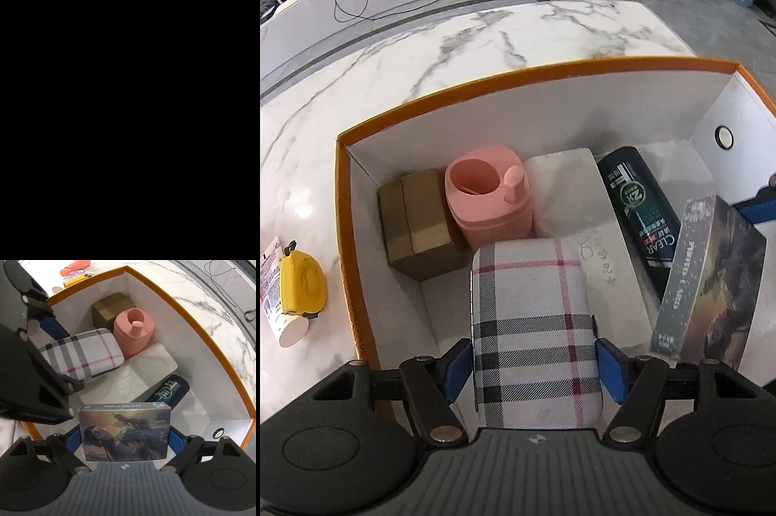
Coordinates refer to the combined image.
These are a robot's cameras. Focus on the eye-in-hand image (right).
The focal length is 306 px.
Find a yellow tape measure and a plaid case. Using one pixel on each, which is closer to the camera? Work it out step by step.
Yellow tape measure: at (304, 286), depth ≈ 19.6 cm
Plaid case: at (535, 326), depth ≈ 14.3 cm
Compare the depths: 14.3 < 19.6
Closer to the camera: plaid case
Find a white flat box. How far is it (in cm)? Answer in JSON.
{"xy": [588, 228], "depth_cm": 21.4}
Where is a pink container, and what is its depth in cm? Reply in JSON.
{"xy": [490, 196], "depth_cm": 17.3}
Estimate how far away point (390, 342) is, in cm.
14.1
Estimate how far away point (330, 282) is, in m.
0.233
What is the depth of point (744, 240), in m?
0.141
